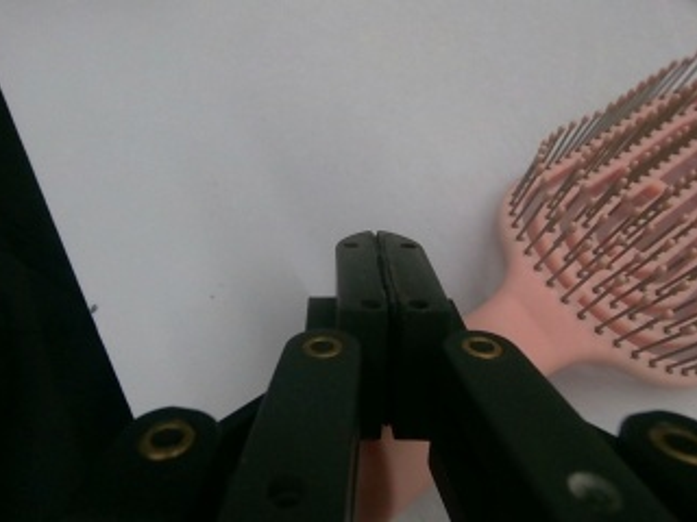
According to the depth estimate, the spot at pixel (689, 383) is 11.9 centimetres from the camera.
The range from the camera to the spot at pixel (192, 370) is 11.6 centimetres.
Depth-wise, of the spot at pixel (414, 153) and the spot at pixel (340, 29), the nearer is the spot at pixel (414, 153).
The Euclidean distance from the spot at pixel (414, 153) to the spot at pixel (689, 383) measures 9.7 centimetres.
